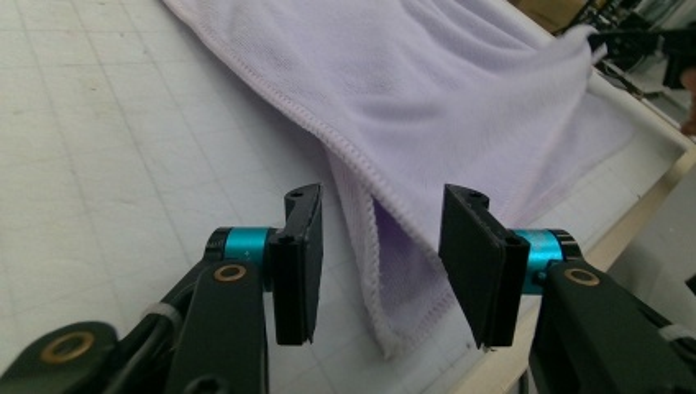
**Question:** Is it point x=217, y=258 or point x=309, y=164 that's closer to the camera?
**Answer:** point x=217, y=258

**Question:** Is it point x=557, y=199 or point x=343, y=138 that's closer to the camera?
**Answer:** point x=343, y=138

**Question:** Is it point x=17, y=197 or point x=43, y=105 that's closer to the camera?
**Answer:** point x=17, y=197

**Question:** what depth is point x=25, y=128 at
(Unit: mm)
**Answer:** 116

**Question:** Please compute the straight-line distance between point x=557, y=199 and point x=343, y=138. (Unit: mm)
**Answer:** 143

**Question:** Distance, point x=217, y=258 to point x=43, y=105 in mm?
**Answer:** 102

